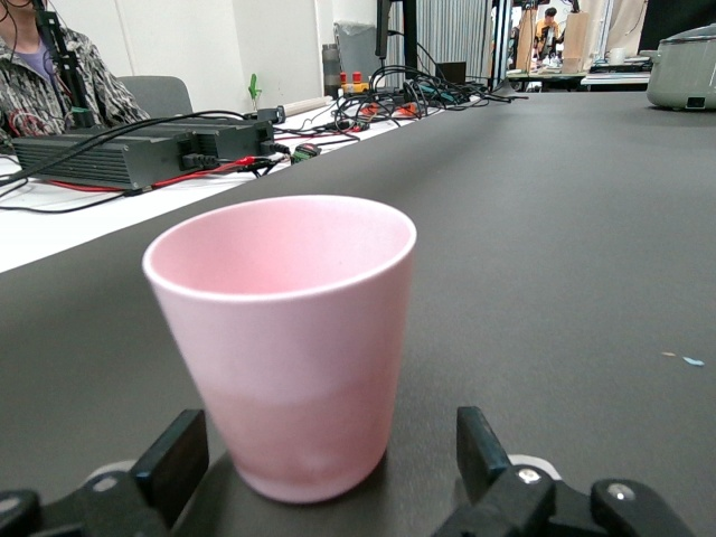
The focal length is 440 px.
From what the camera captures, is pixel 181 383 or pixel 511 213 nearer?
pixel 181 383

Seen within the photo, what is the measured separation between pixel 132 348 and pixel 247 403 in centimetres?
14.0

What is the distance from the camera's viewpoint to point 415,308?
0.24 metres

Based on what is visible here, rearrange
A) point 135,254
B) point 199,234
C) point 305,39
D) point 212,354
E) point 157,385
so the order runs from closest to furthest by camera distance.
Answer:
1. point 212,354
2. point 199,234
3. point 157,385
4. point 135,254
5. point 305,39

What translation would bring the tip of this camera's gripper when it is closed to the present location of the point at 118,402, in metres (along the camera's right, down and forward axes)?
(-0.095, -0.007, 0.021)

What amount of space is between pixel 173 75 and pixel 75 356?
8.361ft

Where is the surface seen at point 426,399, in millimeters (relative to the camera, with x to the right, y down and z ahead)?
(27, 52, 178)

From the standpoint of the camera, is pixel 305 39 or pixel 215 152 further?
pixel 305 39

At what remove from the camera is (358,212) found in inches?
5.85

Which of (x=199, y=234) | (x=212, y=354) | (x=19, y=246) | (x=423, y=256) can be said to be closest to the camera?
(x=212, y=354)

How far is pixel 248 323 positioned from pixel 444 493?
9.0 centimetres

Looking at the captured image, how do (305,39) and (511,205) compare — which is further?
(305,39)

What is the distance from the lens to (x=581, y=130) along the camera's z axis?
76.3cm

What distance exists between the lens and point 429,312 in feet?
0.78

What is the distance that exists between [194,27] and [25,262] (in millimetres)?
2566

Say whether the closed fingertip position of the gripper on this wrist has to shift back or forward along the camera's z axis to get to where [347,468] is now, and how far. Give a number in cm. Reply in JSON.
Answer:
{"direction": "back", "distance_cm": 3.0}

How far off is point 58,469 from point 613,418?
20.5 centimetres

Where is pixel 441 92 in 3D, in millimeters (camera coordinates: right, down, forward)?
(240, -545, 1299)

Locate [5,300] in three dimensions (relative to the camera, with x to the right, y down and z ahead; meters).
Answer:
(-0.231, 0.018, 0.278)

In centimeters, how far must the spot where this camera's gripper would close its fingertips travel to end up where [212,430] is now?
4.8

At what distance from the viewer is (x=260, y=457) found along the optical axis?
12.7 centimetres

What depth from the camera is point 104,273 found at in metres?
0.31

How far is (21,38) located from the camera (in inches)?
49.08

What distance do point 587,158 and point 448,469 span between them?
544 mm

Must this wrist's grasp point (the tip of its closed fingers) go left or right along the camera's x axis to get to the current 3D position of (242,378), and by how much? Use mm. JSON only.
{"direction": "left", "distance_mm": 19}

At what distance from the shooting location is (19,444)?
0.17m

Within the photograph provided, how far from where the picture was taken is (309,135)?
88.9 cm
